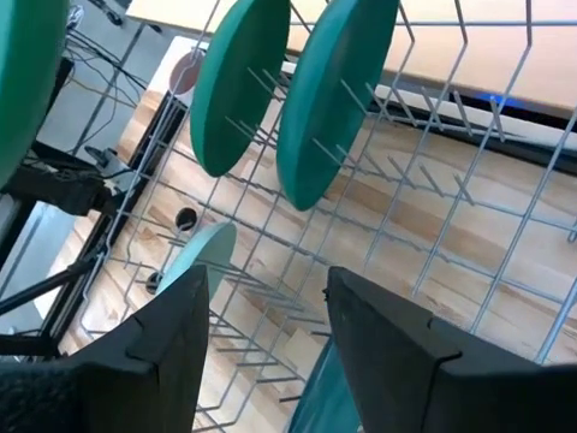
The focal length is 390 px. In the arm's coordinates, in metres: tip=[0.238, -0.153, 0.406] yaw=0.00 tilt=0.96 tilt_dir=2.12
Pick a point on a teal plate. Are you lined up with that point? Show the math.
Teal plate: pixel (248, 22)
Where the gripper would land if lowered vertically: (471, 359)
Offset right in the image: about -0.113 m
Offset up in the image: about 0.346 m
Image right, in the arm's axes = (cos(yaw), sin(yaw)) = (cos(0.00), sin(0.00)) = (1.000, 0.000)
Image up, in the arm's axes = (-sin(yaw), cos(yaw)) = (0.000, 1.000)
Move = offset right * image right + offset up * image up = -0.113 * (1.000, 0.000) + 0.346 * (0.000, 1.000) = (-0.113, 0.346) m
Goal = tip + move = (0.238, -0.153) + (-0.113, 0.346) = (0.125, 0.193) m
Length of the move = sqrt((-0.113)^2 + 0.346^2) = 0.364 m
Lined up (within 0.02 m)? 0.364 >= 0.02, so no
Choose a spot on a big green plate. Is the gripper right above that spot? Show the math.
Big green plate: pixel (331, 126)
Where the gripper would land if lowered vertically: (471, 359)
Offset right in the image: about -0.078 m
Offset up in the image: about 0.261 m
Image right, in the arm's axes = (cos(yaw), sin(yaw)) = (cos(0.00), sin(0.00)) = (1.000, 0.000)
Image up, in the arm's axes = (-sin(yaw), cos(yaw)) = (0.000, 1.000)
Move = offset right * image right + offset up * image up = -0.078 * (1.000, 0.000) + 0.261 * (0.000, 1.000) = (-0.078, 0.261) m
Goal = tip + move = (0.238, -0.153) + (-0.078, 0.261) = (0.160, 0.108) m
Length of the move = sqrt((-0.078)^2 + 0.261^2) = 0.272 m
Lined up (within 0.02 m)? 0.272 >= 0.02, so no
